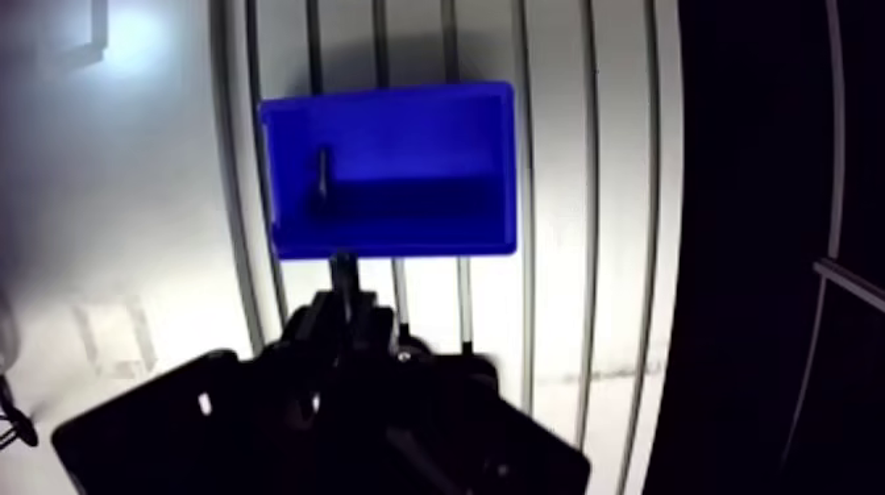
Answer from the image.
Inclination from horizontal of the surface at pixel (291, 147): 54°
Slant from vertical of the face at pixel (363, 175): 87°
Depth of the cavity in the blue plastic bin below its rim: 7.0 cm
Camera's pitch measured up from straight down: 16°
